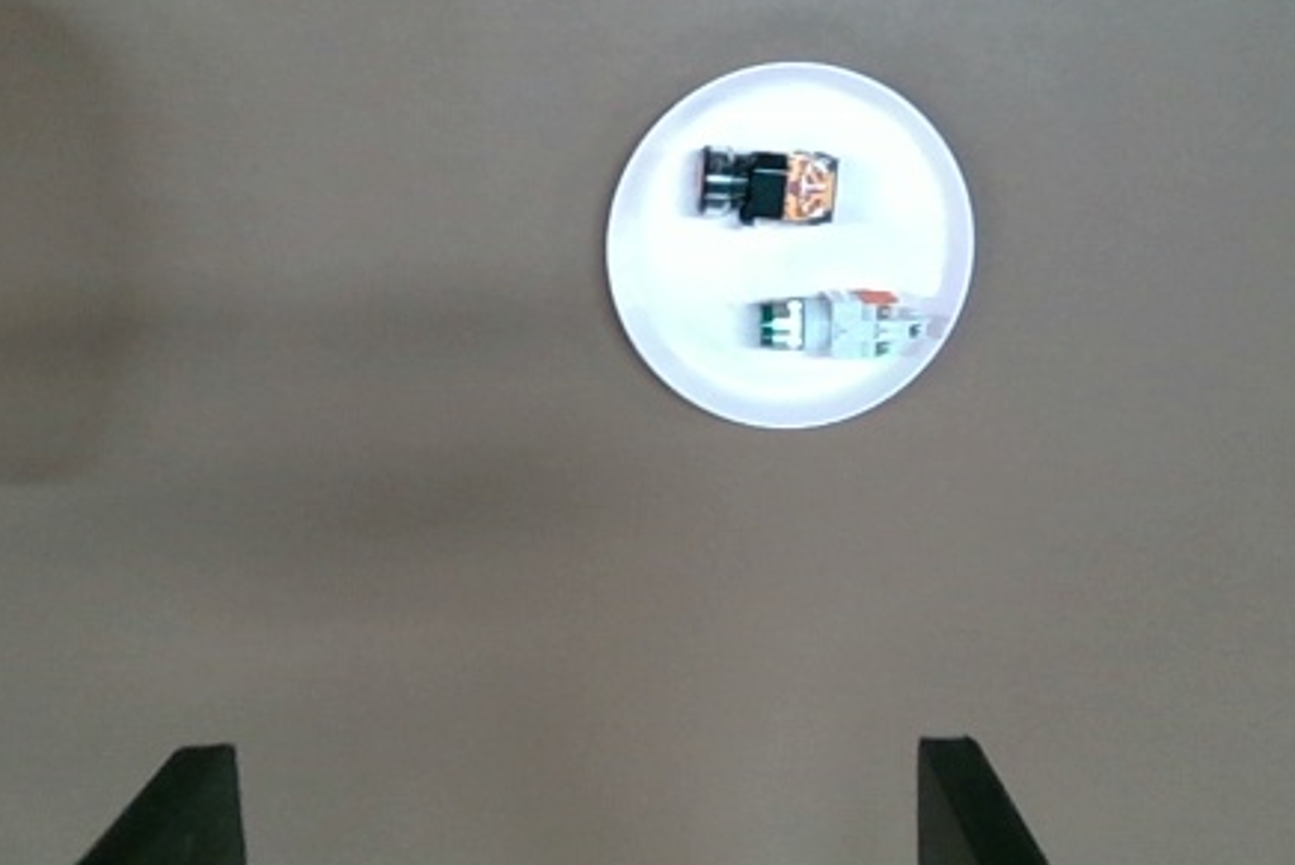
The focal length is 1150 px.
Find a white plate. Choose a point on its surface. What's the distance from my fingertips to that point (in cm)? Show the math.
Where the fingertips would meet: at (578, 762), depth ≈ 16.4 cm
White plate: at (690, 271), depth ≈ 59.4 cm
Forward = object depth − fingertip depth = 59.4 − 16.4 = 43.0 cm
Right of the fingertips ≈ 2.9 cm
Down from the fingertips ≈ -9.7 cm
Straight-line distance = √(forward² + right² + down²) = √(43.0² + 2.9² + (-9.7)²) = 44.2 cm
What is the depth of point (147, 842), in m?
0.123
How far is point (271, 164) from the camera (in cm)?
58.4
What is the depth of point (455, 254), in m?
0.594
